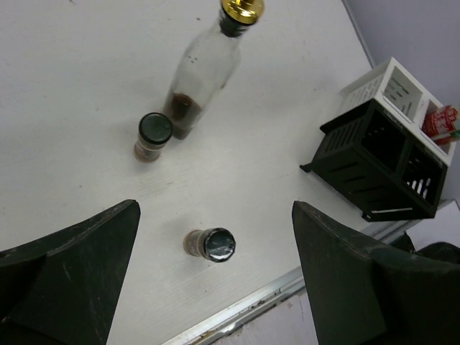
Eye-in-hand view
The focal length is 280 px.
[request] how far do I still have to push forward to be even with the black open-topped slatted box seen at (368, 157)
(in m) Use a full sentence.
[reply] Along the tool axis, the black open-topped slatted box seen at (368, 157) sits beyond the tool tip by 0.206 meters.
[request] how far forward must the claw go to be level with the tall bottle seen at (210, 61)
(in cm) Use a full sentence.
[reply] Counting only the direction the gripper points, the tall bottle seen at (210, 61) is ahead of the jaw tips by 17.6 centimeters.
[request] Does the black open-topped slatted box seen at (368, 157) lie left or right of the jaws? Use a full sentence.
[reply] Relative to the gripper, the black open-topped slatted box seen at (368, 157) is on the right.
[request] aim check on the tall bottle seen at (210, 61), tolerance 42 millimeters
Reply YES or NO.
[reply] YES
